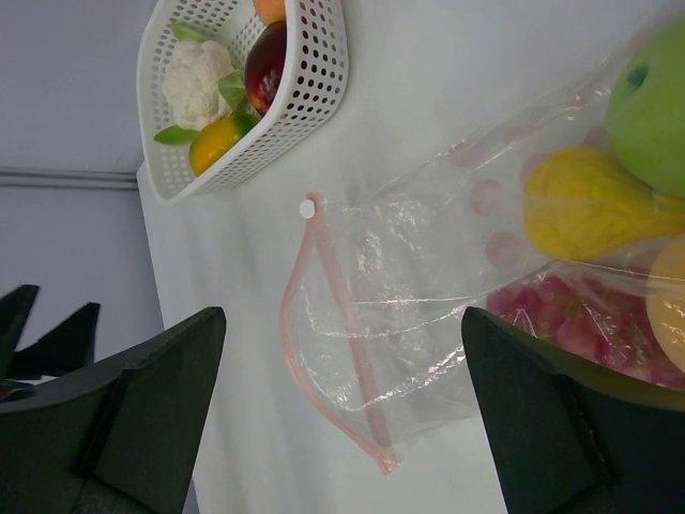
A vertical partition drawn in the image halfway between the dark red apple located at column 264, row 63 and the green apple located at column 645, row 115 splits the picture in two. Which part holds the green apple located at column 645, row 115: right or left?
right

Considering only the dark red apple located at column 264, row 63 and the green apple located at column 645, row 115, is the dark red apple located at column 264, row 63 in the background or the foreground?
the background

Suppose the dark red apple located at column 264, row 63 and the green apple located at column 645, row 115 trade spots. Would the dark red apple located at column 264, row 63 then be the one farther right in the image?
yes

